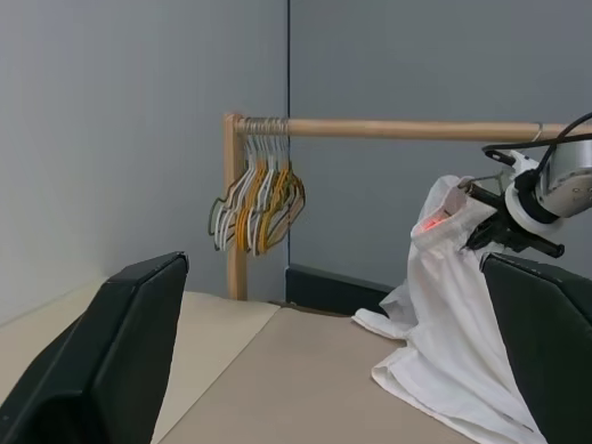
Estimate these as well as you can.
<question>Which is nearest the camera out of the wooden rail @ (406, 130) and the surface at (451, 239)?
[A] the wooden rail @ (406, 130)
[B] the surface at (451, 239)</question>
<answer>B</answer>
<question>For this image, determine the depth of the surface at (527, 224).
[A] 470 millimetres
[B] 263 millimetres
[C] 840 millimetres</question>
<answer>A</answer>
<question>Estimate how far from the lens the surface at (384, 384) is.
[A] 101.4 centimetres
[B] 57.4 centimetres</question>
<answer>B</answer>
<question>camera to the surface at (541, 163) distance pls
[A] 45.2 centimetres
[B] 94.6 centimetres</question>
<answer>A</answer>
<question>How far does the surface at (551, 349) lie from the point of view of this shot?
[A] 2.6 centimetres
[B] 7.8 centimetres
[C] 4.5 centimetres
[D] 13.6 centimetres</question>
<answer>B</answer>
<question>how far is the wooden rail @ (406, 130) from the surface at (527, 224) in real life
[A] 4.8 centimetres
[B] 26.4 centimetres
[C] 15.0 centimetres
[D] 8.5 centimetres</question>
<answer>B</answer>
